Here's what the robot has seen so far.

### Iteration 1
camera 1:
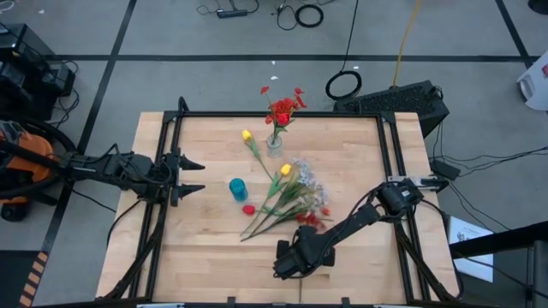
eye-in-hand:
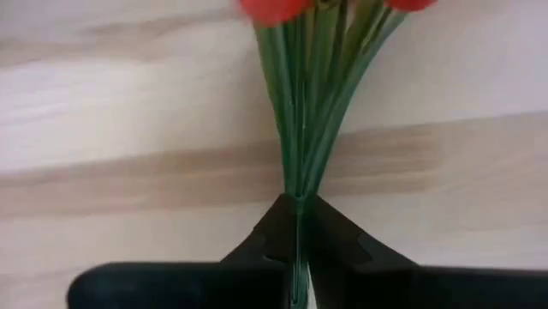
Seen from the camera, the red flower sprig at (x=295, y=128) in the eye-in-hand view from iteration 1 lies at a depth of ten centimetres.

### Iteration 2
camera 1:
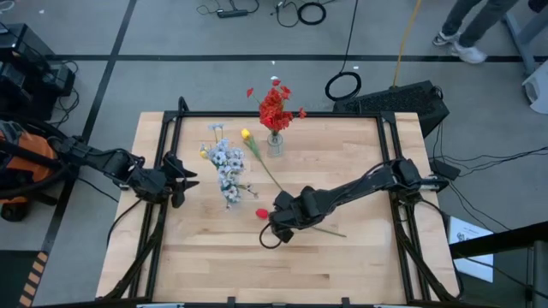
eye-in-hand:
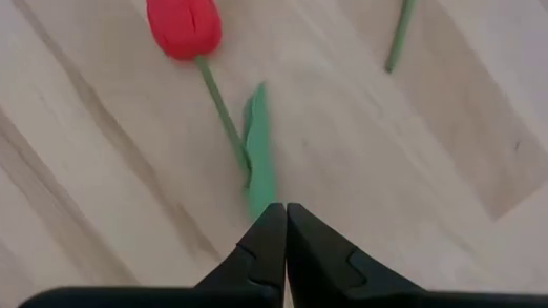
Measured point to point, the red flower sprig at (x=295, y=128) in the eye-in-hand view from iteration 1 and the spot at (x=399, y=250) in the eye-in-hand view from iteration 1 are seven centimetres apart.
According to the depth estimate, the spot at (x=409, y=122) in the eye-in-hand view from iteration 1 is ten centimetres from the camera.
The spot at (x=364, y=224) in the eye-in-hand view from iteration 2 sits twenty centimetres from the camera.
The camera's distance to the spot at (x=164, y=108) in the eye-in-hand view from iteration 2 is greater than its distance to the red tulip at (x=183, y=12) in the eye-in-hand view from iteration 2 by three centimetres.
